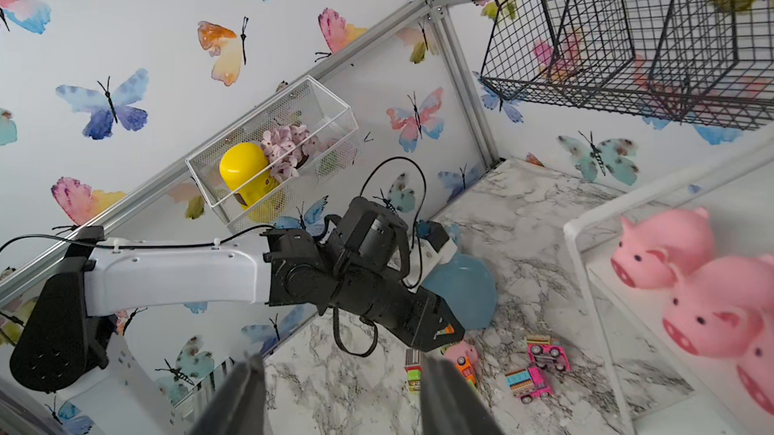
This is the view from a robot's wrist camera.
L/R of the pig @ (672, 240) w.r.t. gripper: right
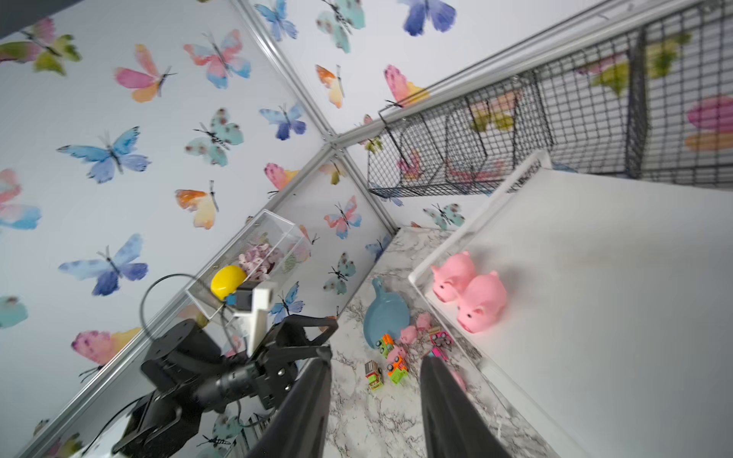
L/R of the pig @ (482, 299) w.r.t. gripper: right
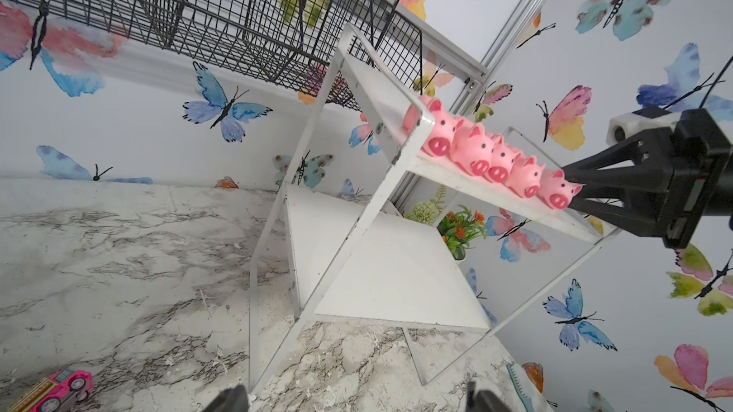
L/R of the pink pig @ (523, 181) w.r.t. gripper: right
